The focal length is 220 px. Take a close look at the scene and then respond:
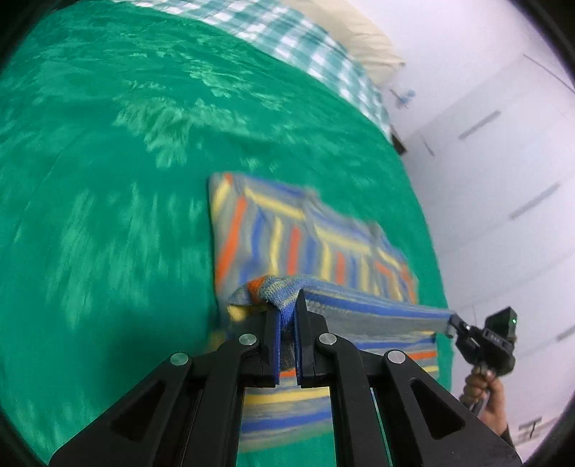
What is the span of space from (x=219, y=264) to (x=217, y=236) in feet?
0.091

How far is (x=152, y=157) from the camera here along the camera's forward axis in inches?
7.75

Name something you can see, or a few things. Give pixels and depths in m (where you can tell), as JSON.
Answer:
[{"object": "striped garment", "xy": [308, 245], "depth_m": 0.276}, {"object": "green bedcover", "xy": [108, 162], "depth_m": 0.162}, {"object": "pale pillow", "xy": [362, 39]}, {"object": "checked cloth", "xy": [287, 31]}]

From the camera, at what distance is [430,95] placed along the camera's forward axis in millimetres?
1339

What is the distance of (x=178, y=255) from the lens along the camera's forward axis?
0.181 m

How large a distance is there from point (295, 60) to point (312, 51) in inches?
8.62

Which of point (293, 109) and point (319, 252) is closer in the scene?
point (319, 252)

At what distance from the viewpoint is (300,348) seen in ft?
0.248

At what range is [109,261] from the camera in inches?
5.48

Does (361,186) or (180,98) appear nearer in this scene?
(180,98)

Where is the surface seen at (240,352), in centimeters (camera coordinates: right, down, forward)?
(-1.5, 3.9, 6.9)

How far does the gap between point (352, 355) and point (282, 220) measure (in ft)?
0.696

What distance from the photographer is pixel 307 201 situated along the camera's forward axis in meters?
0.310

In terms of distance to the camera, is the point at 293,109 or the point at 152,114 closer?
the point at 152,114

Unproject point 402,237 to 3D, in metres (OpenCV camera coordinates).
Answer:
(0.297, -0.003, 0.503)

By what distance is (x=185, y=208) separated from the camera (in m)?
0.203

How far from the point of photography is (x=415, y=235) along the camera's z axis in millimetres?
584

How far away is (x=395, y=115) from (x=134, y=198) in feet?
7.060
